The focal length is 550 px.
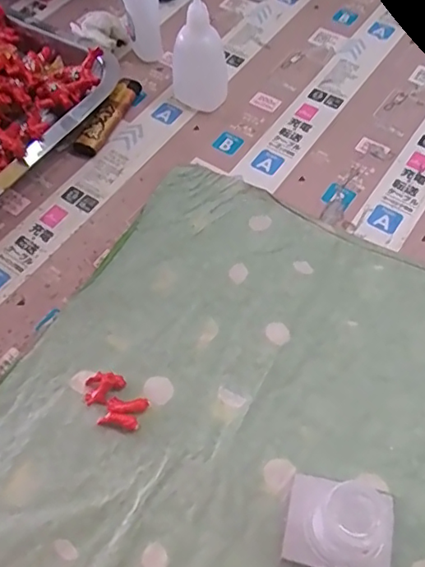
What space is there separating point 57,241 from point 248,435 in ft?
0.607

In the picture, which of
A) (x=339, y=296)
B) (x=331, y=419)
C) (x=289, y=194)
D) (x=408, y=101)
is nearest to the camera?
(x=331, y=419)

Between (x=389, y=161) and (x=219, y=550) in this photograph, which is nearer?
(x=219, y=550)

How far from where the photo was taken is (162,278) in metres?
0.354

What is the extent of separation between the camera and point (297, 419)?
306 mm

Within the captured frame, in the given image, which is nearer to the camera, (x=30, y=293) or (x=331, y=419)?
(x=331, y=419)

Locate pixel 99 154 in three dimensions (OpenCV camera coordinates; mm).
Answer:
(-86, -98, 412)

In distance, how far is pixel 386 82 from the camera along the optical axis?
1.449ft

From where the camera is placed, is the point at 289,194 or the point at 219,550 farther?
the point at 289,194

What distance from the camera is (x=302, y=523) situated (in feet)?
0.885

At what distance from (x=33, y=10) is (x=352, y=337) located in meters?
0.416

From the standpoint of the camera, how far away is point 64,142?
1.339 ft

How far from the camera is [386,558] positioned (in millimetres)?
258

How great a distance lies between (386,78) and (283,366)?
271 millimetres

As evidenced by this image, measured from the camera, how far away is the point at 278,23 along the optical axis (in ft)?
1.597

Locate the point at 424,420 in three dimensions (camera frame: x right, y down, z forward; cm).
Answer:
(11.7, 7.5, 30.4)

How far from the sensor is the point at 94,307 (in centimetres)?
34.5

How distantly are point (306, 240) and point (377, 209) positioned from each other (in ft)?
0.190

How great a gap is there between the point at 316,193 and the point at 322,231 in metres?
0.033

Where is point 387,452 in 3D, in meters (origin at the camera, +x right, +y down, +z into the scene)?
(0.094, 0.091, 0.295)

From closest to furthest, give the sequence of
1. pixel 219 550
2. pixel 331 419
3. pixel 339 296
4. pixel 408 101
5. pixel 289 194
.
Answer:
pixel 219 550 < pixel 331 419 < pixel 339 296 < pixel 289 194 < pixel 408 101

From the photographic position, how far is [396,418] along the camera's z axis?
30.5 cm

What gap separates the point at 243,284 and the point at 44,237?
0.469 feet
